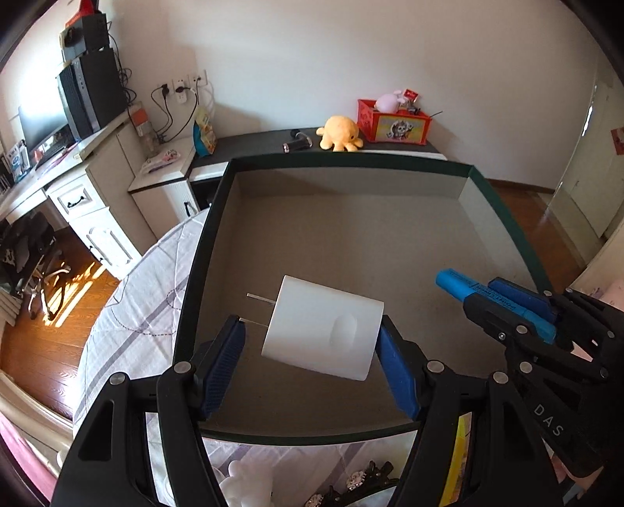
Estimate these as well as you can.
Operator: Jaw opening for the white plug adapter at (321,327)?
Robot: 48 millimeters wide.
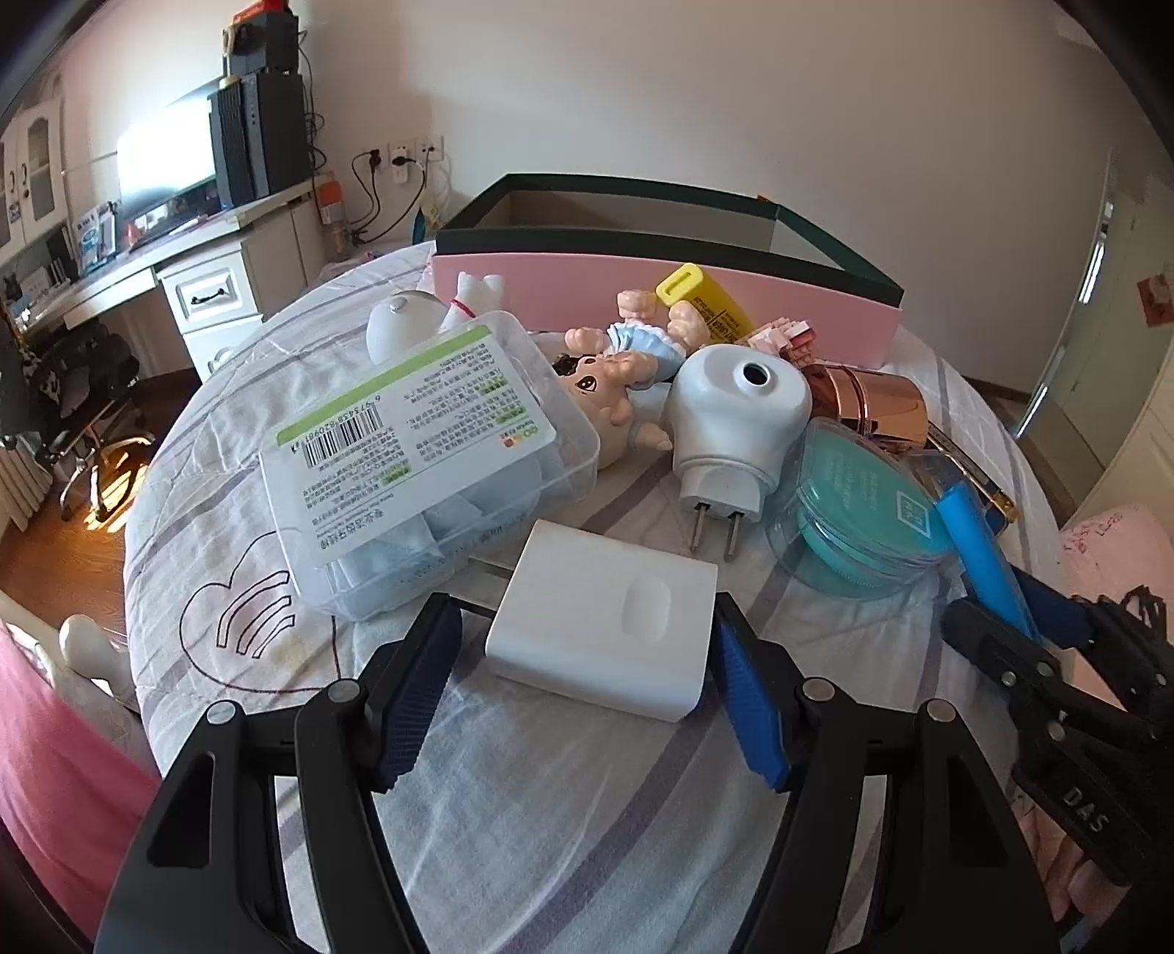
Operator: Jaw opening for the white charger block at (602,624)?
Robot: 49 millimeters wide.
